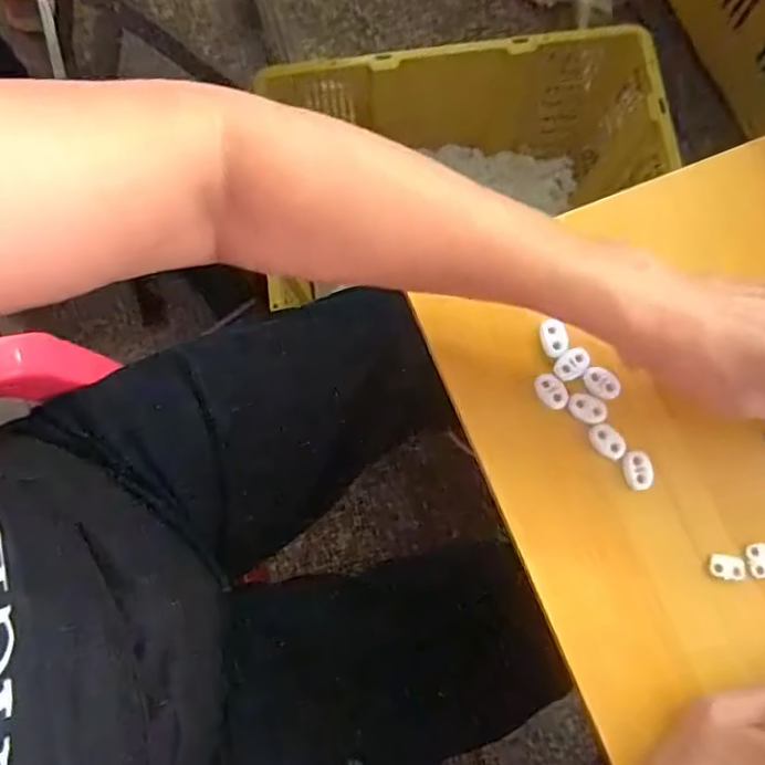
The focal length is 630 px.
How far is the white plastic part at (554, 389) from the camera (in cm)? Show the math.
Edges: (551, 373), (552, 409)
True size ≈ 2.1 cm
Size in pixels = √((552 − 551)² + (409 − 373)²) = 36 px
Depth = focal length × true size ÷ size in pixels = 630 × 2.1 ÷ 36 = 36.8 cm
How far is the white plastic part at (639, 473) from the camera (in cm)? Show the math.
Edges: (637, 450), (637, 491)
True size ≈ 2.4 cm
Size in pixels = 491 − 450 = 41 px
Depth = focal length × true size ÷ size in pixels = 630 × 2.4 ÷ 41 = 36.9 cm
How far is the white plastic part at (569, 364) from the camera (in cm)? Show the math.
Edges: (559, 378), (586, 350)
True size ≈ 2.3 cm
Size in pixels = √((586 − 559)² + (378 − 350)²) = 39 px
Depth = focal length × true size ÷ size in pixels = 630 × 2.3 ÷ 39 = 37.2 cm
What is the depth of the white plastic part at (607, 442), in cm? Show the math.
Edges: (592, 426), (623, 457)
True size ≈ 2.5 cm
Size in pixels = √((623 − 592)² + (457 − 426)²) = 44 px
Depth = focal length × true size ÷ size in pixels = 630 × 2.5 ÷ 44 = 35.8 cm
